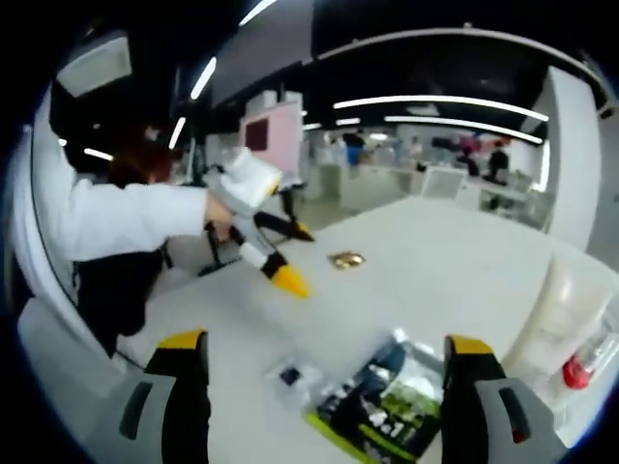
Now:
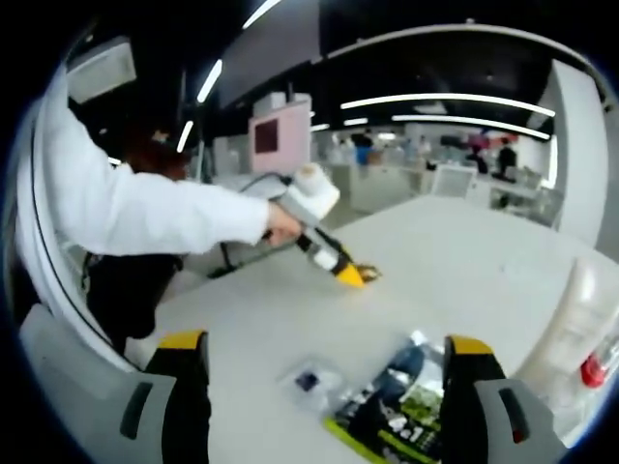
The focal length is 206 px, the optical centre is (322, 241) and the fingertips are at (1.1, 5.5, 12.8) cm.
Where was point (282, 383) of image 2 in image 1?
[267, 377]
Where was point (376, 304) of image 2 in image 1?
[357, 301]
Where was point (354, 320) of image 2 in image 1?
[335, 317]
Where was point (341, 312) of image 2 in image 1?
[322, 309]
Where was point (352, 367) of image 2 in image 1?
[333, 363]
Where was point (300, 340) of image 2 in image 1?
[283, 336]
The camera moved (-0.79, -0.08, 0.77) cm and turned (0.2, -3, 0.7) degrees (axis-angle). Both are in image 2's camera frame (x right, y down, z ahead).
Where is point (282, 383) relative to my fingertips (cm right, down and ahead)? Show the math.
In image 1: (267, 377)
Lens distortion: too large to triangulate
Depth by eye ≈ 18.2 cm
Right of the camera ≈ -4.3 cm
Down from the camera ≈ 15.5 cm
Offset = (right, down, depth) - fingertips = (-4.3, 15.5, 18.2) - (1.1, 5.5, 12.8) = (-5.4, 10.0, 5.4) cm
Between the fingers? no
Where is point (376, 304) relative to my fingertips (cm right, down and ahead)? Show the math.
In image 1: (357, 301)
Lens distortion: small
With the camera's turn undone = (357, 301) rotated by (-0.2, 3, -0.7) degrees = (369, 302)
Parallax in x = 369 - 376 = -7 px, too small to triangulate
Depth by eye ≈ 29.3 cm
Right of the camera ≈ 8.2 cm
Down from the camera ≈ 9.7 cm
Offset = (right, down, depth) - fingertips = (8.2, 9.7, 29.3) - (1.1, 5.5, 12.8) = (7.1, 4.2, 16.5) cm
Between the fingers? no
